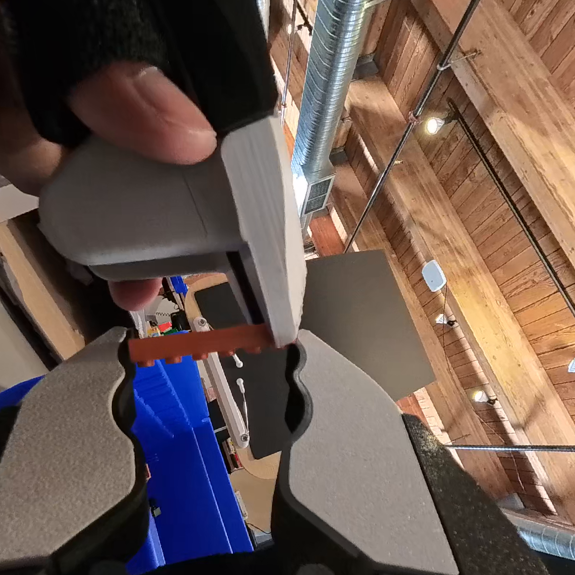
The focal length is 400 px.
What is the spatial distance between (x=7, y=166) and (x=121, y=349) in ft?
0.20

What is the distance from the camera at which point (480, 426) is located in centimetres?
455.1

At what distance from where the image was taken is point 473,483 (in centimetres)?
7.8

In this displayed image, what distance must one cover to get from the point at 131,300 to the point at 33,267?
0.37 meters

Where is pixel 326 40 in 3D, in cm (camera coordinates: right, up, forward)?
(20.1, 179.0, 352.6)

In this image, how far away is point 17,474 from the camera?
0.06 m

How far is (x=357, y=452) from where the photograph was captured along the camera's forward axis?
8.1 centimetres

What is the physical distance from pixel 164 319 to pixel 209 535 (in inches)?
16.68

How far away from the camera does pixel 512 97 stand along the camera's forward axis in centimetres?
291.9

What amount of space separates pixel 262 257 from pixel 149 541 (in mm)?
152

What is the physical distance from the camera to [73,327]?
46.0 cm

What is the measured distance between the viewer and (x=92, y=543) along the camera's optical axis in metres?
0.05

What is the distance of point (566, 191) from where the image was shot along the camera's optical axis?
8.853 feet

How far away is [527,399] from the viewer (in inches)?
137.51

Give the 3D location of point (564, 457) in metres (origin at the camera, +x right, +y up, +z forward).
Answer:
(2.082, -1.380, 3.372)

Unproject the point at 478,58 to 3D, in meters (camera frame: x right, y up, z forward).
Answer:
(1.078, 1.320, 3.013)
